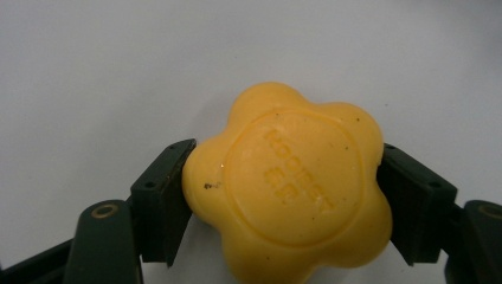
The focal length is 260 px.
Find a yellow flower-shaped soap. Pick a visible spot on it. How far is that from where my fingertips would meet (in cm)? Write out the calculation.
Where the fingertips would meet: at (274, 156), depth ≈ 11.2 cm
Yellow flower-shaped soap: at (281, 186), depth ≈ 6.5 cm
Forward = object depth − fingertip depth = 6.5 − 11.2 = -4.7 cm
Right of the fingertips ≈ -0.3 cm
Down from the fingertips ≈ 0.5 cm
Total distance = √(forward² + right² + down²) = √((-4.7)² + (-0.3)² + 0.5²) = 4.7 cm
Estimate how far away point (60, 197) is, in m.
0.105
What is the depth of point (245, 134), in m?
0.069
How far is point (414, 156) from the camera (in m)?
0.108
